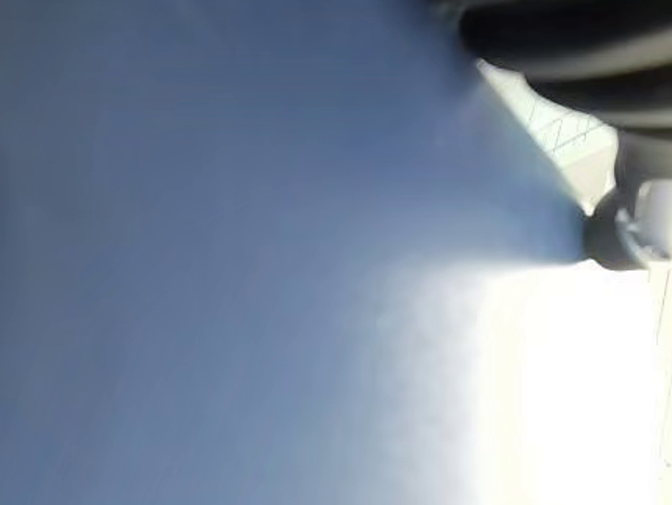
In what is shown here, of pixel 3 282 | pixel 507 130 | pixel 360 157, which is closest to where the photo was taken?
pixel 3 282

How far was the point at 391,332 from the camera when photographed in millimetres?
64

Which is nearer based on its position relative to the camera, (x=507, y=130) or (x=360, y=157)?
(x=360, y=157)

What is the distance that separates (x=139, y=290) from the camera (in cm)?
4.0

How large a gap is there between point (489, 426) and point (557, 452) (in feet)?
0.085

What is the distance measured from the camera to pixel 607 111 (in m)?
0.056

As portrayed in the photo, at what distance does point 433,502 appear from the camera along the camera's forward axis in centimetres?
6.8

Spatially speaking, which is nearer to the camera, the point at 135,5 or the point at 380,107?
the point at 135,5

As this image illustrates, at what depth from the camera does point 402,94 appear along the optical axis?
0.064m

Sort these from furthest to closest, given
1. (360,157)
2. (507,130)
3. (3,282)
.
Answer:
(507,130)
(360,157)
(3,282)

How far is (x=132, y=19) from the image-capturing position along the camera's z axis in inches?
1.55

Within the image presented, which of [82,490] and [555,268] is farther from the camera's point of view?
[555,268]

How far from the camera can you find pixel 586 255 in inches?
3.95

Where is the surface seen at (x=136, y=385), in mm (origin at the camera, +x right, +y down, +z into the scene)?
(-17, 11, 39)

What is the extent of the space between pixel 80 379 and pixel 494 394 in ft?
0.218

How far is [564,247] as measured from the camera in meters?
0.097

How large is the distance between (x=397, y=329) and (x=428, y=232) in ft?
0.047

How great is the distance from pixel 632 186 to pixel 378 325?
0.043m

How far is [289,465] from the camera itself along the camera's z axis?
5.0cm

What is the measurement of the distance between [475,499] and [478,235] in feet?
0.235

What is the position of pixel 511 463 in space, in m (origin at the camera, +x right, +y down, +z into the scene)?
(0.033, 0.040, 0.098)

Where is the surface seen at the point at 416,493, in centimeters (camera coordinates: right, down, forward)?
(1.0, 3.1, 6.5)
